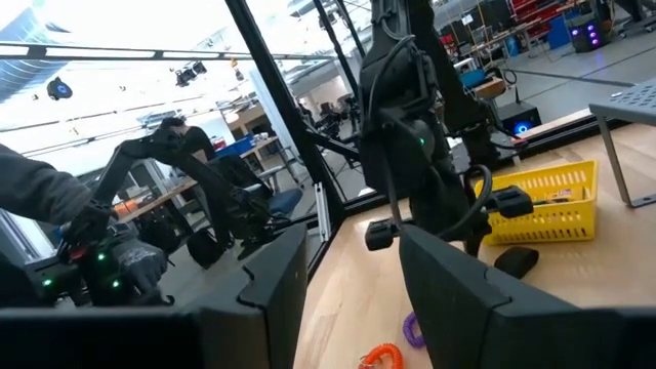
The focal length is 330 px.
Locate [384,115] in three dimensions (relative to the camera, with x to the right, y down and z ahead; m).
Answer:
(0.053, -0.060, 0.301)

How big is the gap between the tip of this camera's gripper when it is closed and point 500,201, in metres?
0.30

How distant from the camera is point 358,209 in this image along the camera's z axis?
82.4cm

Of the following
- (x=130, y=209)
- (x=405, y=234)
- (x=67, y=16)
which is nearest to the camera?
(x=405, y=234)

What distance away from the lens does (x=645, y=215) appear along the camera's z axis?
0.38m

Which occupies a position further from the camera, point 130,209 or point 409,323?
point 130,209

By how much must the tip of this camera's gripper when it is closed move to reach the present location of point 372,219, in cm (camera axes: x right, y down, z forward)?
(9.3, 6.6, 64.1)

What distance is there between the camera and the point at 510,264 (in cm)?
39.2

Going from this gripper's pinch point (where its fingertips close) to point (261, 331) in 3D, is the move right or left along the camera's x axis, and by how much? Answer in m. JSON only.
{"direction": "left", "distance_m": 0.021}

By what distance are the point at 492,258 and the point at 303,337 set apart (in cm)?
27.2

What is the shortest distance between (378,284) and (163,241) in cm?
386.3

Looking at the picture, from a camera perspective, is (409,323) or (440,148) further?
(409,323)

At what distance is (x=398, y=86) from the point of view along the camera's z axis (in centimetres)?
31.2

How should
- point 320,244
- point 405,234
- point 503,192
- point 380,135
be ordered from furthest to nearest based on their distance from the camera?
point 320,244 > point 503,192 > point 380,135 > point 405,234

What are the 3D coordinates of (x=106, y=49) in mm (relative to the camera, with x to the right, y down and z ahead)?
(-1951, -1171, 2922)

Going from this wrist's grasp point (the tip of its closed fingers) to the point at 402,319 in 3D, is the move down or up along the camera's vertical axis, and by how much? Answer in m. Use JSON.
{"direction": "down", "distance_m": 0.146}

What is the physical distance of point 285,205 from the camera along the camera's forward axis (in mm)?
2783

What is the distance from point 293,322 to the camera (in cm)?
8.3

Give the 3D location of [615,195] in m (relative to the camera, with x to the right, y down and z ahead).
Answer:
(0.379, 0.017, 0.432)

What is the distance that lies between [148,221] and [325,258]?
11.759ft

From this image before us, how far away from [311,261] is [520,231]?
1.286ft

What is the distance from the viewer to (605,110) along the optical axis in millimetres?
356

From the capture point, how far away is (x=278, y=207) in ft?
9.00

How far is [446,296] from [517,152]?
702 mm

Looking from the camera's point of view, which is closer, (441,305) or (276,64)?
(441,305)

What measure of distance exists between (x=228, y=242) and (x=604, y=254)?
282.3 cm

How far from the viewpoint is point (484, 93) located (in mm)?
1772
